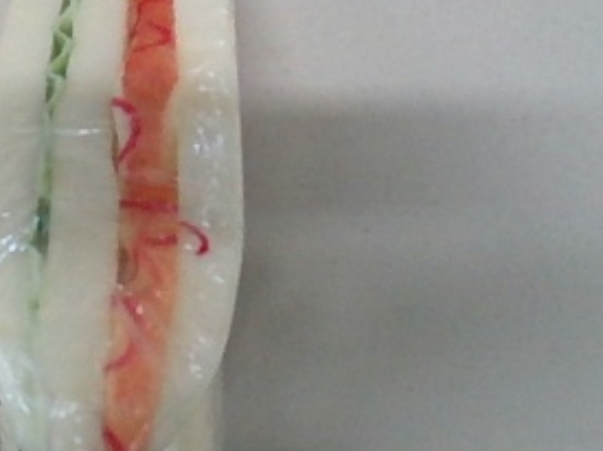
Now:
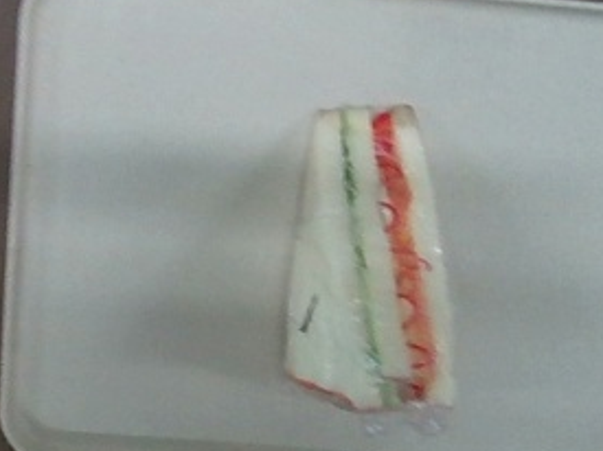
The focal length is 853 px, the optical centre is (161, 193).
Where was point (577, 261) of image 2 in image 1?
[587, 199]
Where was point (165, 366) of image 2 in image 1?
out of view
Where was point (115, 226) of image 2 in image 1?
out of view
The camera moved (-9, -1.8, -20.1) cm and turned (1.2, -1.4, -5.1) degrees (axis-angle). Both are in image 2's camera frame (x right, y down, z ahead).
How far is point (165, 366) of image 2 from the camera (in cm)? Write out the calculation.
Same point in image 1: out of view, so can't triangulate
Estimated depth ≈ 44.6 cm
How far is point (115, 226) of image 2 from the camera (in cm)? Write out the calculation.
Same point in image 1: out of view, so can't triangulate
Estimated depth ≈ 42.7 cm
